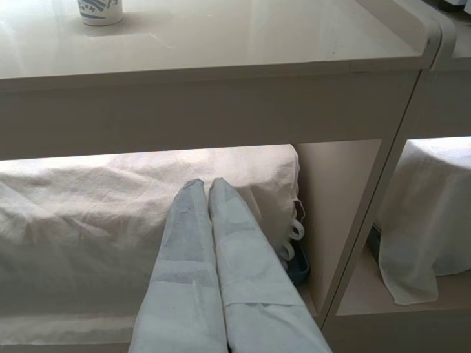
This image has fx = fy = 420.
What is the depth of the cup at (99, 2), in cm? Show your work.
True size ≈ 5.3 cm
Endpoints: (78, 2), (121, 2)
Size in the image = 121 - 78 = 43 px
Depth = focal length · true size / size in the image = 420 · 5.3 / 43 = 51.8 cm
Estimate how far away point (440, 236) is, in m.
0.76
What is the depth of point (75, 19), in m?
0.55
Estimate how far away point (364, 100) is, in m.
0.47
